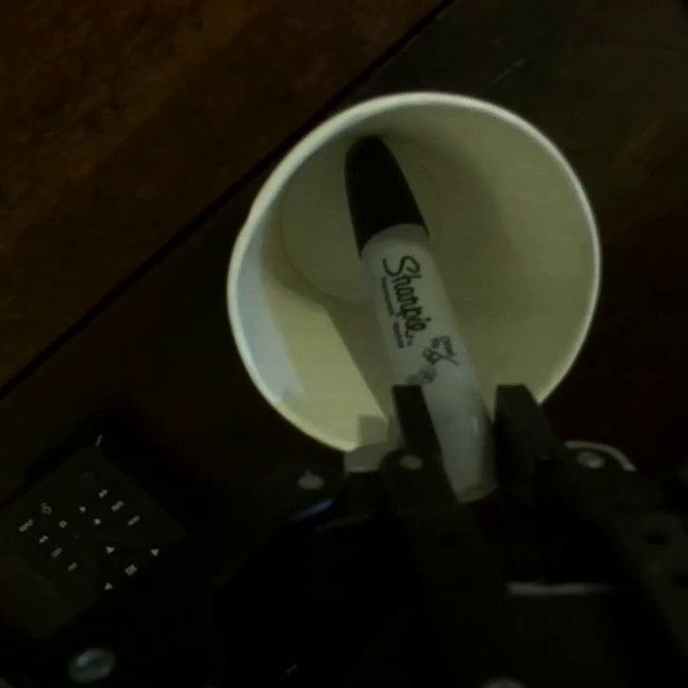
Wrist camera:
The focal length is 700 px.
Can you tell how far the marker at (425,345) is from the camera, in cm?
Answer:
18.4
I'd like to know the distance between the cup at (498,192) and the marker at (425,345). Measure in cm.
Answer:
5.1
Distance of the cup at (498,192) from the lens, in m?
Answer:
0.199
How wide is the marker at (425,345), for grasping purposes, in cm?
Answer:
2.0
